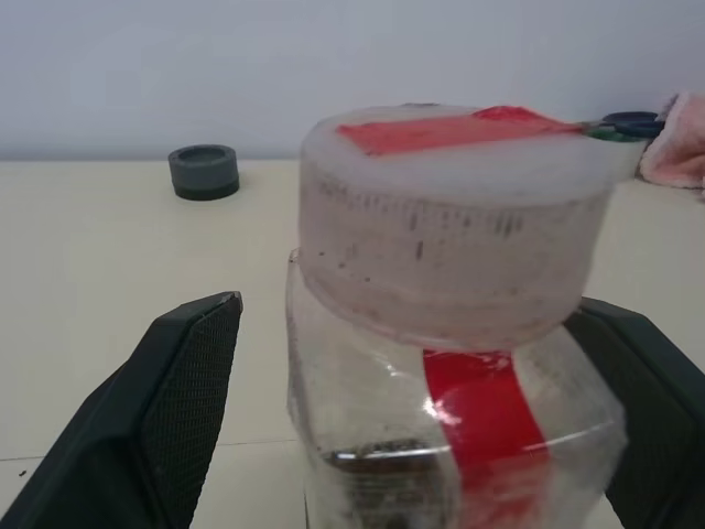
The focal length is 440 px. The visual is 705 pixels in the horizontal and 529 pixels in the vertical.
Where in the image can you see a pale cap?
[452, 219]

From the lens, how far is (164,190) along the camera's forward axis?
1.424 ft

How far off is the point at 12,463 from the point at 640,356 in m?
0.228

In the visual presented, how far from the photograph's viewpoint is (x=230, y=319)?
0.308 feet

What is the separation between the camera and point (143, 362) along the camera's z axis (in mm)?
66

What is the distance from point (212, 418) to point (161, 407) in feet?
0.071

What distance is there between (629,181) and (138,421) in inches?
21.87

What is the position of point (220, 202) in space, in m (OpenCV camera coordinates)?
(-0.127, -0.061, 0.414)

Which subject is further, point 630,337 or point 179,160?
point 179,160

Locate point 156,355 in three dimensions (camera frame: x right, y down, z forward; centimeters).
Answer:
(-3.1, 1.4, 6.7)

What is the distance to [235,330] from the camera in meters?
0.096

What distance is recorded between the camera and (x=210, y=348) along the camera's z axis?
0.267 ft

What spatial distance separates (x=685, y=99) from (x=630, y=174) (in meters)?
0.095

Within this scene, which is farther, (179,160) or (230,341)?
(179,160)

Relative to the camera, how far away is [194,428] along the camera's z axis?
0.072m

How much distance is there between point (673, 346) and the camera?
0.231 ft

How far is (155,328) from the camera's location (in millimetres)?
74

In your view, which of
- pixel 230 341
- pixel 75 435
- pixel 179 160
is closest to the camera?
pixel 75 435
